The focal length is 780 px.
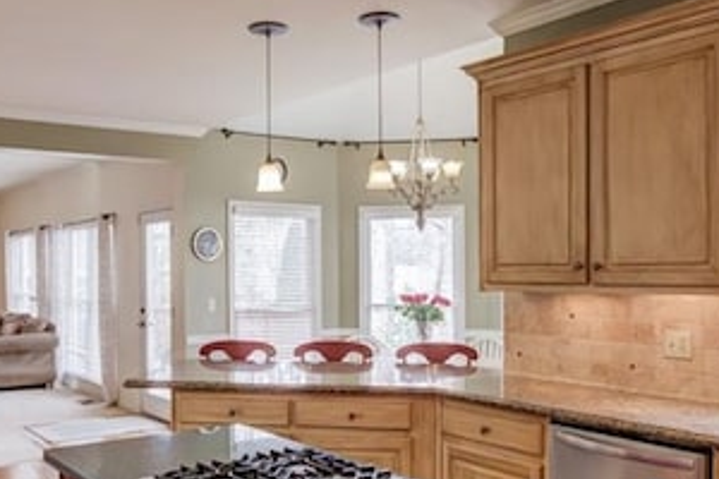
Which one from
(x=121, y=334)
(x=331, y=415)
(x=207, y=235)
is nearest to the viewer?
(x=331, y=415)

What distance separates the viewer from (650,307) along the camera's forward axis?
3.32 meters

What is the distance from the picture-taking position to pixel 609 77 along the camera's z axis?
3142mm

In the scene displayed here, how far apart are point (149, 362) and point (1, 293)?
5.30 metres

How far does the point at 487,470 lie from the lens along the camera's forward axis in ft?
10.5

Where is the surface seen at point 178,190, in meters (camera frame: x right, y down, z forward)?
(-1.51, -0.40, 6.43)

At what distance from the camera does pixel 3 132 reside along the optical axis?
17.6ft

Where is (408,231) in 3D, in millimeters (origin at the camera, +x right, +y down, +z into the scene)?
(448, -70, 7520)

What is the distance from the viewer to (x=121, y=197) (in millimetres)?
8080

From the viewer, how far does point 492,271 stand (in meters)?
3.60

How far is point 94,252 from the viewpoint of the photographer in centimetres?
872

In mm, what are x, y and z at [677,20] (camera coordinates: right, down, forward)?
(1113, -770, 2931)

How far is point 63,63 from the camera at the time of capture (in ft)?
14.1

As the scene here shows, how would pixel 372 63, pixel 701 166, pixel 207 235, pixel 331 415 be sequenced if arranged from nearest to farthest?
pixel 701 166 < pixel 331 415 < pixel 372 63 < pixel 207 235

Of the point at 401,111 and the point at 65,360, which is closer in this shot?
the point at 401,111

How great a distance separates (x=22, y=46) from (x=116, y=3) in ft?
2.82

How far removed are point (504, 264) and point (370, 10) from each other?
4.22ft

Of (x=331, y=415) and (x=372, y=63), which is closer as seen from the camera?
(x=331, y=415)

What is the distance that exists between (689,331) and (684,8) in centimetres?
122

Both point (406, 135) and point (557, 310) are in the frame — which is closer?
point (557, 310)

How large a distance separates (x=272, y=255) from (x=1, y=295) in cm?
665

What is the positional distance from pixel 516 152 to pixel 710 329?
105cm

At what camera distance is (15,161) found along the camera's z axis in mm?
8603
